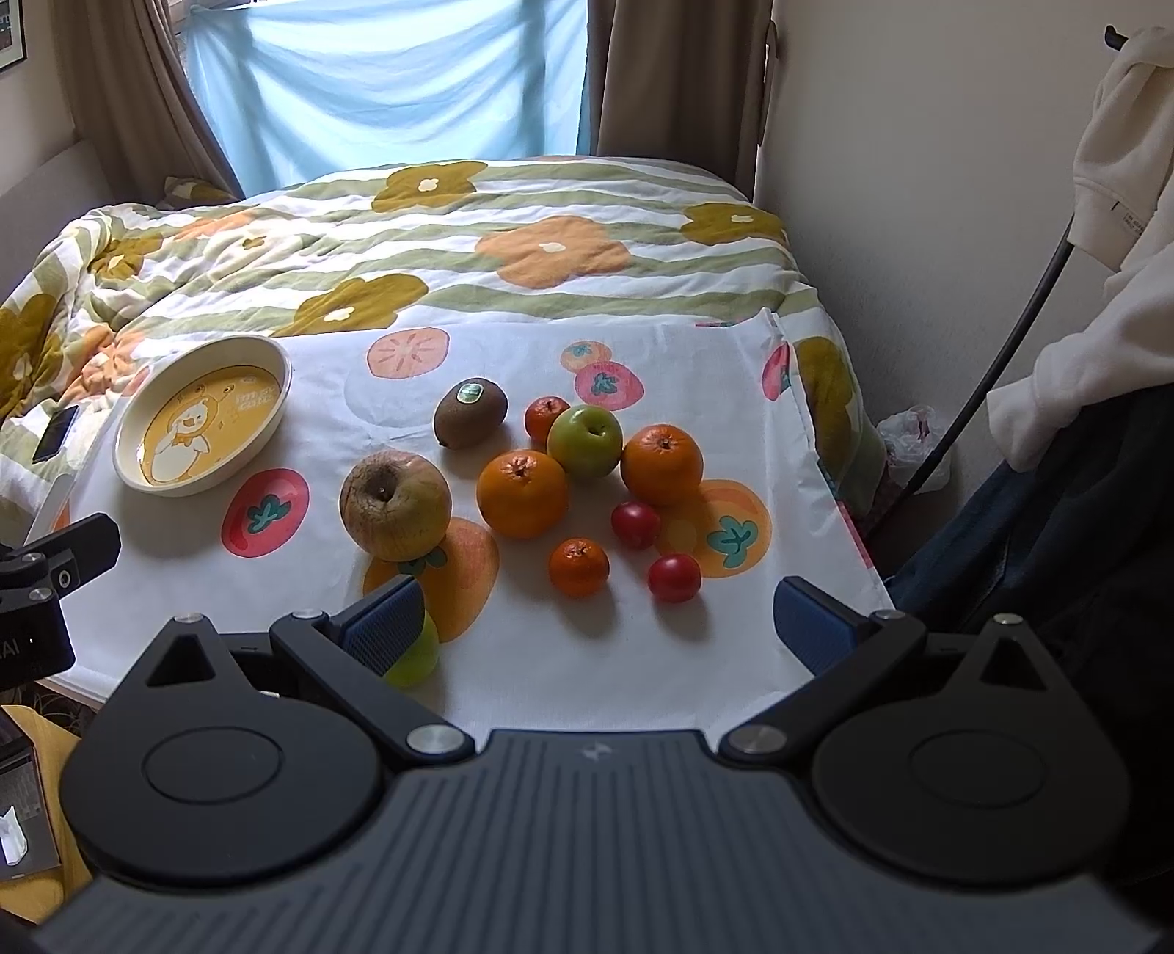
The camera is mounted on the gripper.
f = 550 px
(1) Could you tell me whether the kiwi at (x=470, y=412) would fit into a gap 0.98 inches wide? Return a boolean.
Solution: False
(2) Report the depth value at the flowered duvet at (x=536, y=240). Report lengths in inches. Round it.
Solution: 39
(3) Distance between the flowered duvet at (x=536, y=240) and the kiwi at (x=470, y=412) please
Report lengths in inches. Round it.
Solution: 28
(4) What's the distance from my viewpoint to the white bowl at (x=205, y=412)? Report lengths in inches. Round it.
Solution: 17
